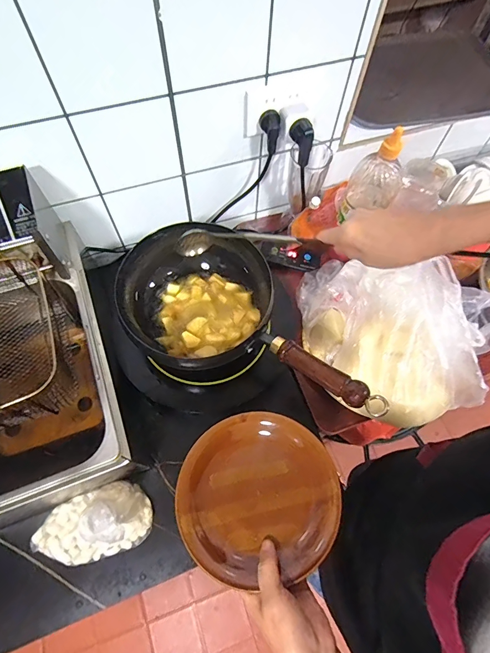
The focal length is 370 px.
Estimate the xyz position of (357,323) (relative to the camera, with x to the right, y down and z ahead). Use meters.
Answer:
(0.196, -0.005, 0.648)

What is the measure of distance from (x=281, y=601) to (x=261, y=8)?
0.704 metres

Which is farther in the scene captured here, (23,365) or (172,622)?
(172,622)

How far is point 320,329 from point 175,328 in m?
0.260

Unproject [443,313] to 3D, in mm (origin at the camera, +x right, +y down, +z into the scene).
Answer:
(308, -20, 575)

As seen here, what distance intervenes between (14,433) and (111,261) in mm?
381

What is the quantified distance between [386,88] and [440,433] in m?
1.129

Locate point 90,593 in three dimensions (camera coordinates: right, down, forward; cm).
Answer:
(-23.5, 40.7, 56.6)

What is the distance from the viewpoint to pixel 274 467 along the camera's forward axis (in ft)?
1.519

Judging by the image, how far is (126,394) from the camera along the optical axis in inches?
27.92

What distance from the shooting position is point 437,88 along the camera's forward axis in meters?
0.918

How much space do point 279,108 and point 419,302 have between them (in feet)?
1.279

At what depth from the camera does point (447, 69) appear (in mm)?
894

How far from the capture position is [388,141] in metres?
0.577

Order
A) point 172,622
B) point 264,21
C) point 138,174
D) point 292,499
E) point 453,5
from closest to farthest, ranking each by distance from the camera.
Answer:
point 292,499
point 264,21
point 138,174
point 172,622
point 453,5

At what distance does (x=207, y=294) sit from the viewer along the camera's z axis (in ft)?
2.183

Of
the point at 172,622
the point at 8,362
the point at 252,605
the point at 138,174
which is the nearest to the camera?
the point at 252,605

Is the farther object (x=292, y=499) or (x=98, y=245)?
(x=98, y=245)

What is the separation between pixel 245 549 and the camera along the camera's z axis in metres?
0.411

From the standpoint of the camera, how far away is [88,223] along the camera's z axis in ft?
2.277

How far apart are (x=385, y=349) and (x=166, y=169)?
1.651 ft

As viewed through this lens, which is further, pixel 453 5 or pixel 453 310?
pixel 453 5

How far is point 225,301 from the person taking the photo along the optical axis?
65.4 centimetres
